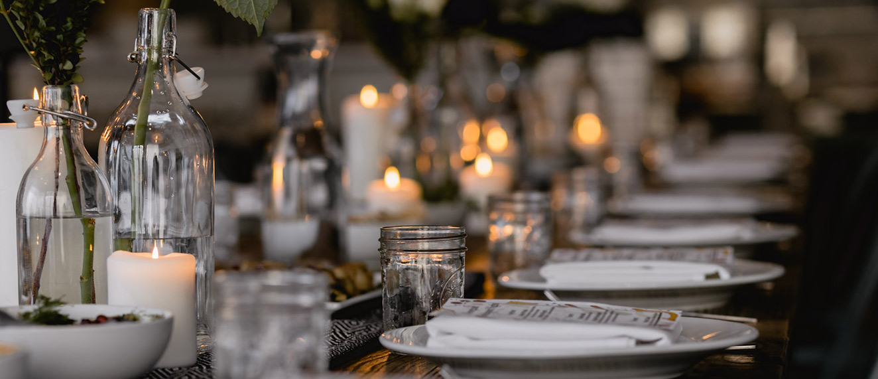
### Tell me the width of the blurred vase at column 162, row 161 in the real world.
Approximately 9.3 cm

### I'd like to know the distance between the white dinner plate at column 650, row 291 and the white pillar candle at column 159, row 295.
Approximately 49.7 cm

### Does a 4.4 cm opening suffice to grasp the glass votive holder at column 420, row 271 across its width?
Nope

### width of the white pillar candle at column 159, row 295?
Approximately 6.9 cm

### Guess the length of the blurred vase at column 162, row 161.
Approximately 29.6 cm

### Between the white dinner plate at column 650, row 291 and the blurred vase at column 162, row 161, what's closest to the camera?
The blurred vase

